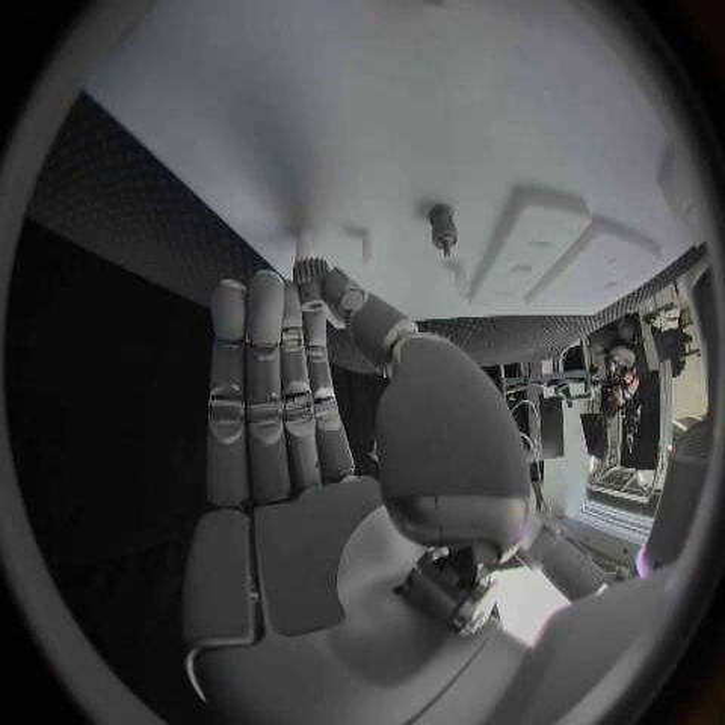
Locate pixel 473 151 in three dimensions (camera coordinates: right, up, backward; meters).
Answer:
(0.050, 0.072, -0.061)

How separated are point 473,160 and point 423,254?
0.067 m

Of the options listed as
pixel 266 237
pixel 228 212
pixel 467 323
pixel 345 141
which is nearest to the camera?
pixel 345 141

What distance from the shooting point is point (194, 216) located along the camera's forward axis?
88 millimetres

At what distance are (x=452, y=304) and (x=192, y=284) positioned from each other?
26.6 cm

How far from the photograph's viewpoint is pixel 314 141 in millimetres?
63

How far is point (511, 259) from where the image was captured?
11.1cm

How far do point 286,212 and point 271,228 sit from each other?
1.6cm

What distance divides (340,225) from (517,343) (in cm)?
40.4

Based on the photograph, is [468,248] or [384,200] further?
[468,248]

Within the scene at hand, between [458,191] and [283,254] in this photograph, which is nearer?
[458,191]

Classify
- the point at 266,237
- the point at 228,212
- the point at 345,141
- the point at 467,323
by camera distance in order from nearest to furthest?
1. the point at 345,141
2. the point at 228,212
3. the point at 266,237
4. the point at 467,323

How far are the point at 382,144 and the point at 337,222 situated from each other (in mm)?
48

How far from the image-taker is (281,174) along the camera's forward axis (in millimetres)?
75

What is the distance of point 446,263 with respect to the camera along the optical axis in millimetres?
137

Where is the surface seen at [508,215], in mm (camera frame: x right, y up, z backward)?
(84, 66, -84)

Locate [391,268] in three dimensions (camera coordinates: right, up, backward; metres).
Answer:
(0.027, 0.058, -0.148)

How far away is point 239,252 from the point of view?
12.8 cm

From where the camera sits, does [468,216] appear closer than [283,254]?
Yes

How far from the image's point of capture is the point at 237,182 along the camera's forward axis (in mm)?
74

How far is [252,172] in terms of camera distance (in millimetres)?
72

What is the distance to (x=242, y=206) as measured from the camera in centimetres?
8.8
